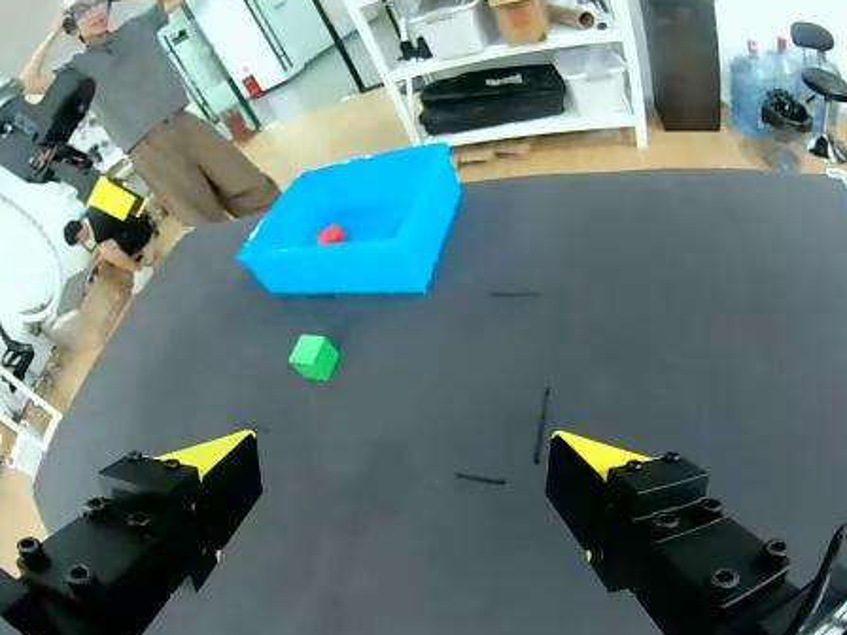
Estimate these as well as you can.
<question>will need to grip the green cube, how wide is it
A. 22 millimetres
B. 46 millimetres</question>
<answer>B. 46 millimetres</answer>
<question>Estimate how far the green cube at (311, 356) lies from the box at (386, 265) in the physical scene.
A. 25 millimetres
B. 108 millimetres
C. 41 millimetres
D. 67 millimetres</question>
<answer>B. 108 millimetres</answer>
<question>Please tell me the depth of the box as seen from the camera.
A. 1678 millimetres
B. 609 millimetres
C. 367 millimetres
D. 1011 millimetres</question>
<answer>C. 367 millimetres</answer>
